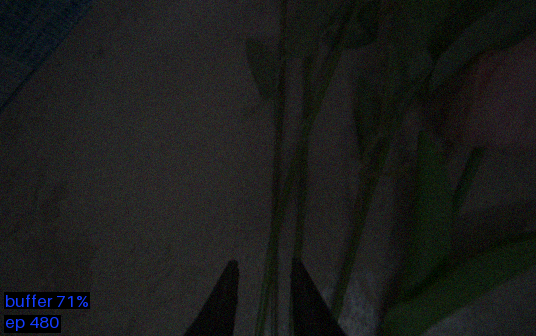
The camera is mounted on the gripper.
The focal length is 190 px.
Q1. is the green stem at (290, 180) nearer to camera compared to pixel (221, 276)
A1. no

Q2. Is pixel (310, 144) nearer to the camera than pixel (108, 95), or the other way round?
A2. pixel (310, 144)

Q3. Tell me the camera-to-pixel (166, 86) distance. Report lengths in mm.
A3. 190 mm

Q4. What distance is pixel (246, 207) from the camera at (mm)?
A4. 149 mm

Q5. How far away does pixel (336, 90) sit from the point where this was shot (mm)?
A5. 137 mm

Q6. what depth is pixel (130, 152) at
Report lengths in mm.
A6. 197 mm

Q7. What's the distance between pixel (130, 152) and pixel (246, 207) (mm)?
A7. 142 mm

